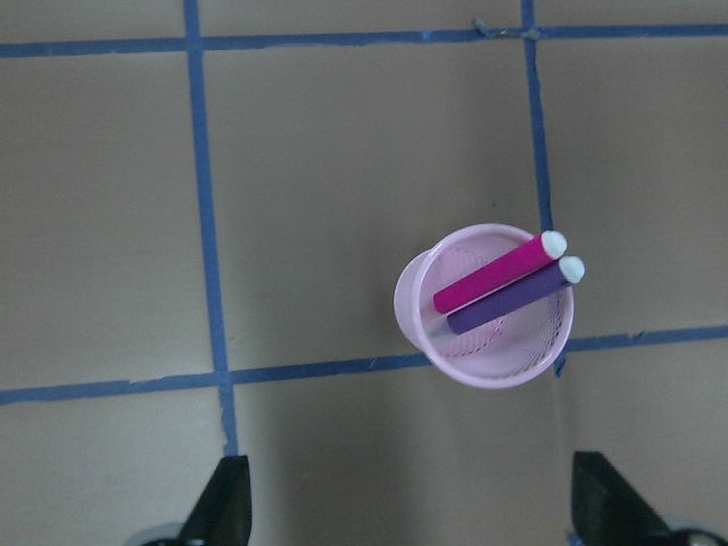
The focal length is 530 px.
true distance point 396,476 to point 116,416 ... 7.8 inches
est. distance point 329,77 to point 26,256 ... 9.5 inches
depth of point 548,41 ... 15.6 inches
